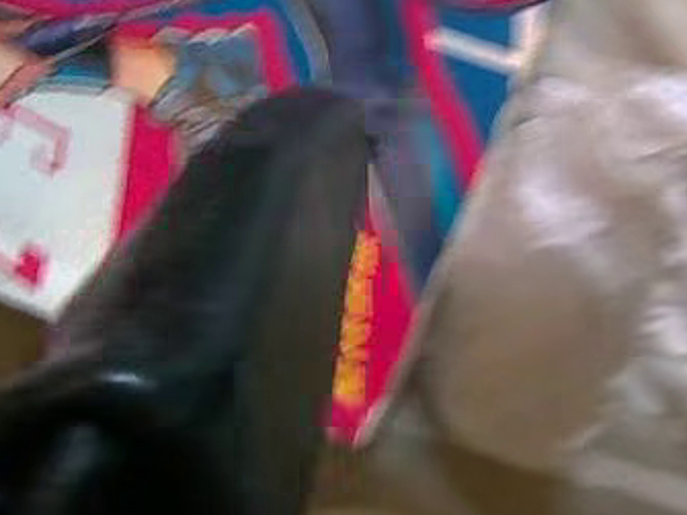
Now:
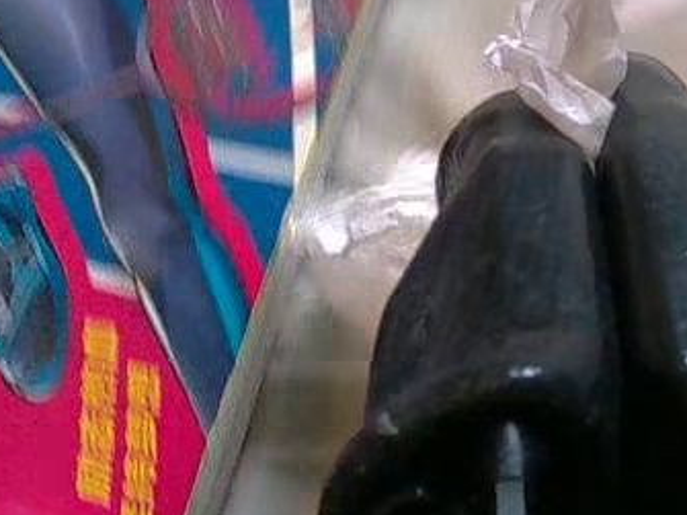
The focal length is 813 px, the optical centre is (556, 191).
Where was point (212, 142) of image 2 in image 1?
[436, 23]
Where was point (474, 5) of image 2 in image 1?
out of view
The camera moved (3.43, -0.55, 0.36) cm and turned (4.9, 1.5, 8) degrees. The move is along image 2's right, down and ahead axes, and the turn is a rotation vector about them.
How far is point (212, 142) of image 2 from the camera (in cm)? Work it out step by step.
In image 1: (436, 23)
Lens distortion: small
Without the rotation = (436, 23) rotated by (-4.9, -1.5, -8) degrees = (399, 113)
Disparity in x = 399 - 212 = 187 px
Pixels from centre = 399 - 556 = -157 px
Depth = (focal length * move right - pixels from centre * move ahead) / disparity = (813 * 3.43 - (-157) * 0.36) / 187 = (2788.59 - (-56.52)) / 187 = 2845.11 / 187 = 15.2 cm
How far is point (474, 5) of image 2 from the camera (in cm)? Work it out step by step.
In image 1: out of view, so can't triangulate
Estimated depth ≈ 16.6 cm
